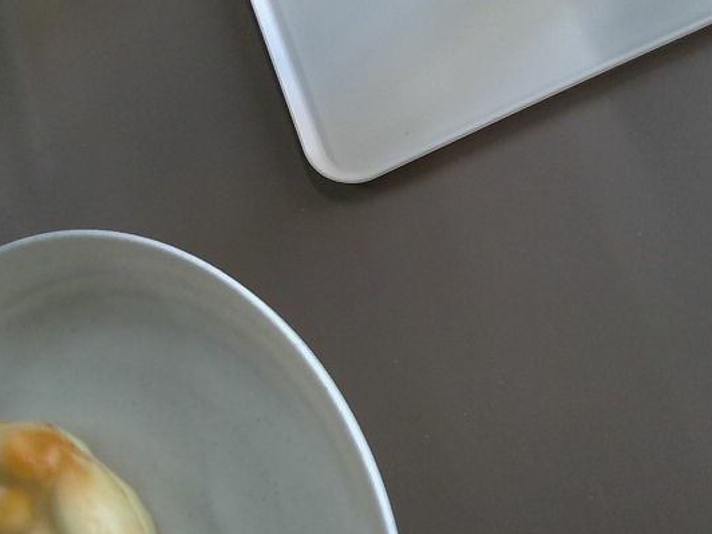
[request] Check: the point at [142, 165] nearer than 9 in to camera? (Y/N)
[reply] N
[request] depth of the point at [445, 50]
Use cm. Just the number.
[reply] 37.8
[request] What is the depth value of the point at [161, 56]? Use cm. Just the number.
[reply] 44.4
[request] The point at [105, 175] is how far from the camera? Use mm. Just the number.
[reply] 445
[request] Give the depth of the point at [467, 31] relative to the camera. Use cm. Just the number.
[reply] 37.6
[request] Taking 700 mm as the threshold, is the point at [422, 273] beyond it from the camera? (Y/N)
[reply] N
